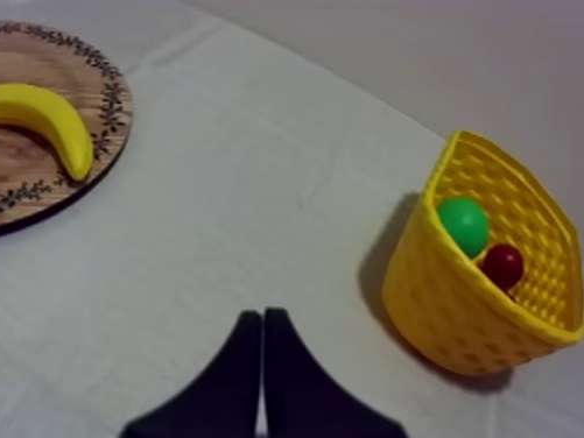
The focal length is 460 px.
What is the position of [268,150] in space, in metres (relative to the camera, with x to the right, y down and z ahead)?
(-0.023, -0.066, 0.437)

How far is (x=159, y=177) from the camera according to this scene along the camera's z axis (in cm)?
35.6

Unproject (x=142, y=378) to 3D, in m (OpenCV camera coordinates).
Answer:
(-0.087, 0.094, 0.245)

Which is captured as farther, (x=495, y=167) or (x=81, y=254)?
(x=495, y=167)

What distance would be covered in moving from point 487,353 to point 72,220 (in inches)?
12.44

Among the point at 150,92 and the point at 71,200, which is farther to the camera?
the point at 150,92

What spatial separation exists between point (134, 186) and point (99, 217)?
4.4 cm

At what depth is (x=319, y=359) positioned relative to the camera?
30.2cm

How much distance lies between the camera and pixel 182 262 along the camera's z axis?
312 millimetres

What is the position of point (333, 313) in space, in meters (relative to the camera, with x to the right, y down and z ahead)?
(0.032, 0.072, 0.338)

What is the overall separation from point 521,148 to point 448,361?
41.2 cm

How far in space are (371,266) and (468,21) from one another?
37.7 centimetres

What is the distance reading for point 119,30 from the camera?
480 millimetres

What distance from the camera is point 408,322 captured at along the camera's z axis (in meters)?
0.335

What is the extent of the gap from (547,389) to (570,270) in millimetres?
123

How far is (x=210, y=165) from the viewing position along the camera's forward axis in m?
0.389

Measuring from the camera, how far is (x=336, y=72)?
614mm

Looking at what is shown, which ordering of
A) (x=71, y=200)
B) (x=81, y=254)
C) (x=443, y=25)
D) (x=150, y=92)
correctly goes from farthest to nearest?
(x=443, y=25)
(x=150, y=92)
(x=71, y=200)
(x=81, y=254)

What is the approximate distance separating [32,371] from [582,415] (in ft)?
1.636

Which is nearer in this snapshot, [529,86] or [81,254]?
[81,254]

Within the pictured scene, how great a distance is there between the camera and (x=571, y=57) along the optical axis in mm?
511

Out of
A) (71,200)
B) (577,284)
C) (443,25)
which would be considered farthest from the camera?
(443,25)

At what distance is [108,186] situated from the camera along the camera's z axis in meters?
0.327
